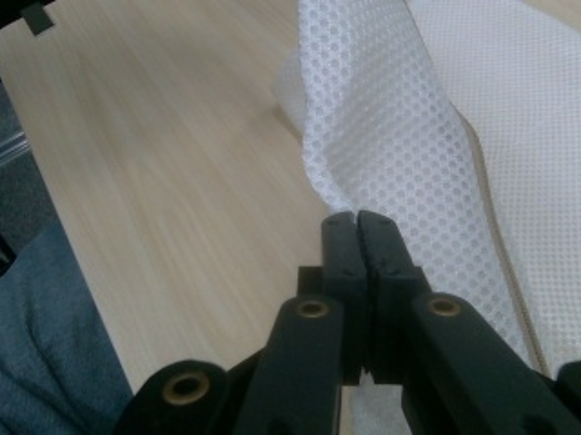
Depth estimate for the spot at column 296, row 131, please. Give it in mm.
275
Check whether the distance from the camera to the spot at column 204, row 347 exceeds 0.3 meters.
no
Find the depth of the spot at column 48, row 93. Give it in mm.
342
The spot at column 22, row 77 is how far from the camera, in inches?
14.1
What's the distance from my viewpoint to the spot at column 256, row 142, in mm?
279
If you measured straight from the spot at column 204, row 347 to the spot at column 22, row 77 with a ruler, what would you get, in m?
0.298
